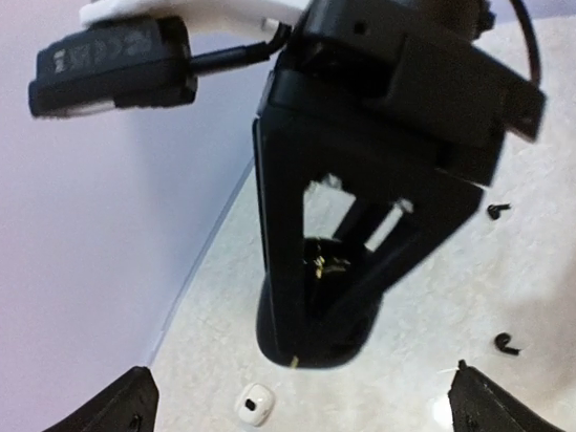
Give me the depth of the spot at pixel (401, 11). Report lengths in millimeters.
About 60 mm
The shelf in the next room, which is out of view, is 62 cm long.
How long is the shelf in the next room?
The shelf in the next room is 62 cm long.
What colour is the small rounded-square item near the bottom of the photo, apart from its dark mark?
The small rounded-square item is white.
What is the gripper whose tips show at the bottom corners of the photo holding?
It isn't holding anything.
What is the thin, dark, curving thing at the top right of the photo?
A cable
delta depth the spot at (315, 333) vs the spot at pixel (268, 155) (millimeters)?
About 34 mm
